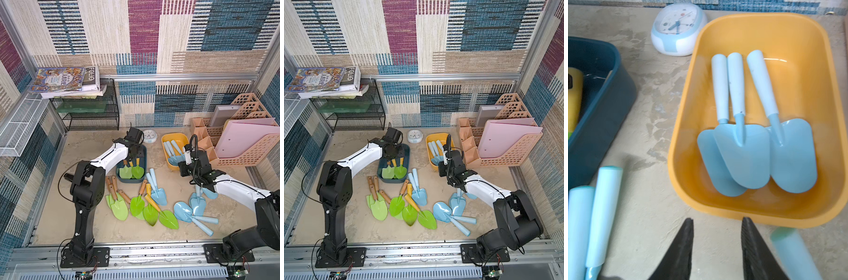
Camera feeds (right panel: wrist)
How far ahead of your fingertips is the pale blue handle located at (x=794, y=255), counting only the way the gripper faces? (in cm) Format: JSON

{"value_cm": 1.5}

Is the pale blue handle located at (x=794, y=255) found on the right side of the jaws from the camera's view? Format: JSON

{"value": true}

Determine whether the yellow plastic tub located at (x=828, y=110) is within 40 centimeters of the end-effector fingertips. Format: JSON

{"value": true}

